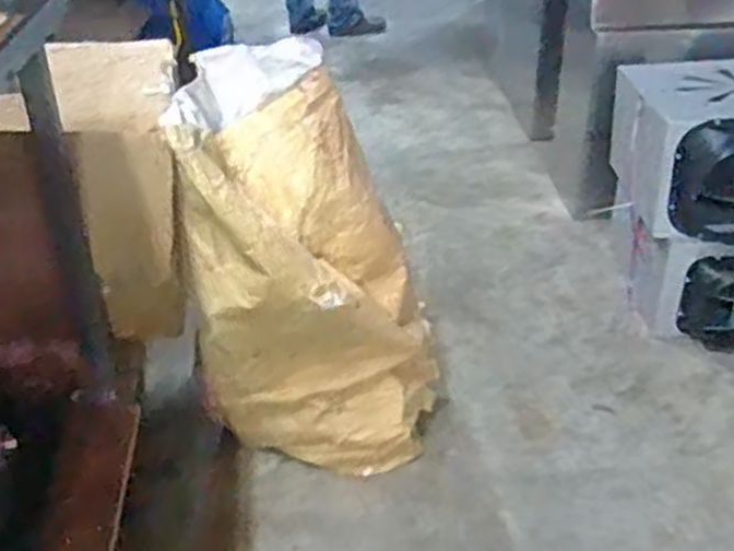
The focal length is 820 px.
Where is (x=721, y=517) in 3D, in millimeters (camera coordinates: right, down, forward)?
(546, 373, 1273)

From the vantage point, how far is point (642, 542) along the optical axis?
4.007ft

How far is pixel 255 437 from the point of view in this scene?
136.0 cm

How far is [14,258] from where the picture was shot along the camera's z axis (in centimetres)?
108.0

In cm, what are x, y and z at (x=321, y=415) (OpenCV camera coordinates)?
(-7.3, 22.5, 131.6)

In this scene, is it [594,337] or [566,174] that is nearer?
[594,337]

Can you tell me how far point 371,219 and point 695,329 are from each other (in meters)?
0.73

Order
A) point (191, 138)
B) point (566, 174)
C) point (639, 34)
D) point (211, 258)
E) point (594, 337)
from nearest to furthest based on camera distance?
point (191, 138) < point (211, 258) < point (594, 337) < point (639, 34) < point (566, 174)

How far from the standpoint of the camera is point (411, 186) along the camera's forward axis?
2.26 m

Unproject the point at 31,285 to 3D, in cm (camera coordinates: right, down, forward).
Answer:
(-45.6, 1.4, 110.4)

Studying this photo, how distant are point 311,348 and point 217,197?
31.4cm

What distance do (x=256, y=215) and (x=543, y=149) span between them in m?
1.40

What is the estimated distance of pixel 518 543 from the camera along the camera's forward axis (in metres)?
1.21

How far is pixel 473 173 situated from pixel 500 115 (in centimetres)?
41.7

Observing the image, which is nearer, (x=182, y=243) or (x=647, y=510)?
(x=182, y=243)

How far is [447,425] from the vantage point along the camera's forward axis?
147.9 cm

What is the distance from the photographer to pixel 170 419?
133.5cm

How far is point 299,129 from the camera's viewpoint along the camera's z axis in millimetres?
1204

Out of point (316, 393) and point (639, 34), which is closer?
point (316, 393)

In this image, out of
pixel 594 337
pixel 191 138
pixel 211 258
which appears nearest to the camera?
pixel 191 138

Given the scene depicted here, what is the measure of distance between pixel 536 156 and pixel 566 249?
1.663 ft

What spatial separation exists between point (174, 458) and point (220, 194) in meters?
0.49

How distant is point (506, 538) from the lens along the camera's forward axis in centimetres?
121.9
